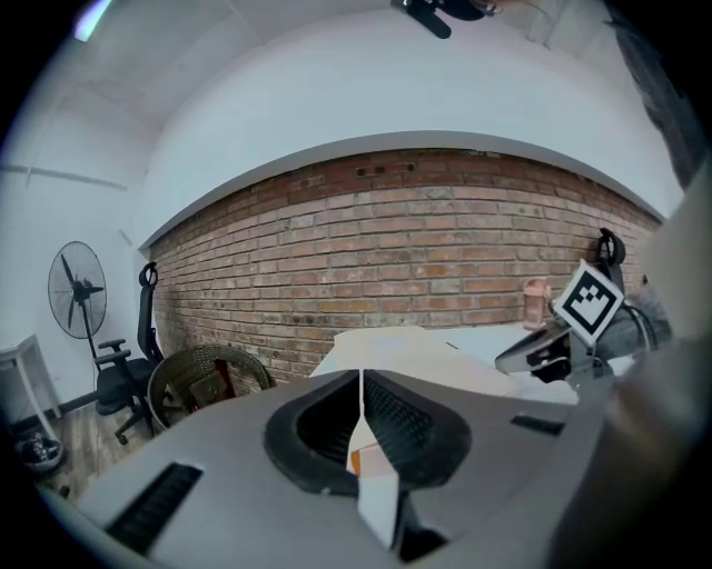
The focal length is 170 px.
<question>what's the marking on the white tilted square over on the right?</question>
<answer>a black and white blocky pattern, like a fiducial marker</answer>
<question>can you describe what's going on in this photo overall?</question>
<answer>it's a fisheye view from a gripper, with its grey body and fingers filling the bottom of the frame. behind it is a room with a brick and white wall, a light-coloured work surface, and a fan and an office chair off to the left. on the right there's another device with a square marker on it, next to a pinkish object.</answer>
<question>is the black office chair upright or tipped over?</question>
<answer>upright</answer>
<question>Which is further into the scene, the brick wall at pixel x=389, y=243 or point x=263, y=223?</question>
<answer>Point x=263, y=223</answer>
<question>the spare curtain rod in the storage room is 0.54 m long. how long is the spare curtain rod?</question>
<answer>0.54 m</answer>
